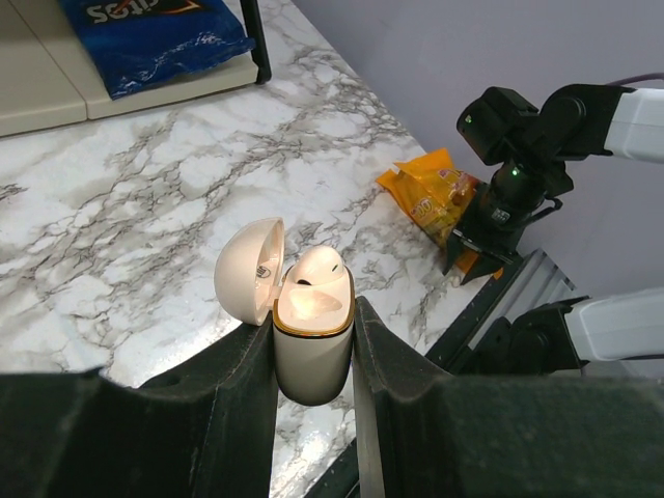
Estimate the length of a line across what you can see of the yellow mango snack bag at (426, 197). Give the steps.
True span ≈ 9.2 cm
Edge pixels: (409, 215), (455, 169)
Span in the image = √((455 - 409)² + (215 - 169)²) = 65 px
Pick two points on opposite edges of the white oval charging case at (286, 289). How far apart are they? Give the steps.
True span ≈ 5.1 cm
Edge pixels: (243, 229), (347, 375)
Span in the image = √((347 - 243)² + (375 - 229)²) = 179 px
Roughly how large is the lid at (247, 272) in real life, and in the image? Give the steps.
True span ≈ 2.9 cm
Edge pixels: (236, 318), (260, 220)
Span in the image = √((260 - 236)² + (318 - 220)²) = 101 px
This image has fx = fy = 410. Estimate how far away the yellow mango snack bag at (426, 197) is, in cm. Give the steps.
Distance = focal length × true span / span in the image = 410 × 9.2 / 65 = 58.0 cm
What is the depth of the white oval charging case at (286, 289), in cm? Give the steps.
Distance = focal length × true span / span in the image = 410 × 5.1 / 179 = 11.7 cm
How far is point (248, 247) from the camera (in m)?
0.110
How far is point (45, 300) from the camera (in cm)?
33.7
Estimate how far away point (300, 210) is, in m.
0.515
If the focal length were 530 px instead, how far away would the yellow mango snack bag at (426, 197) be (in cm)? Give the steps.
Distance = focal length × true span / span in the image = 530 × 9.2 / 65 = 75.0 cm
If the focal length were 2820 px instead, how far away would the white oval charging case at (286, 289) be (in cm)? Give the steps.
Distance = focal length × true span / span in the image = 2820 × 5.1 / 179 = 80.3 cm
